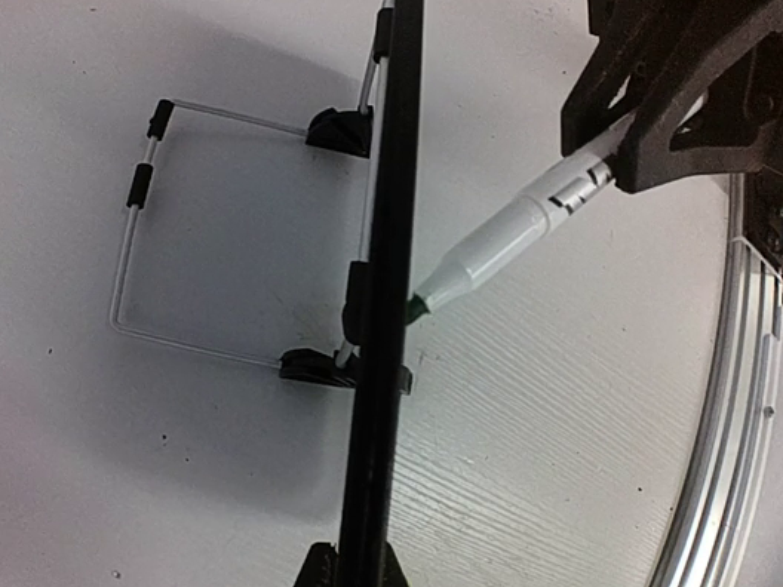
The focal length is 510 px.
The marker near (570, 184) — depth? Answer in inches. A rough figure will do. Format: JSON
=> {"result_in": 4}
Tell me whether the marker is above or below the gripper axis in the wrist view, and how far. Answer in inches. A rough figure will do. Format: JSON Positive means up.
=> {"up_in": 3}
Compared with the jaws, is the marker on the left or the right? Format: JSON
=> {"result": "right"}
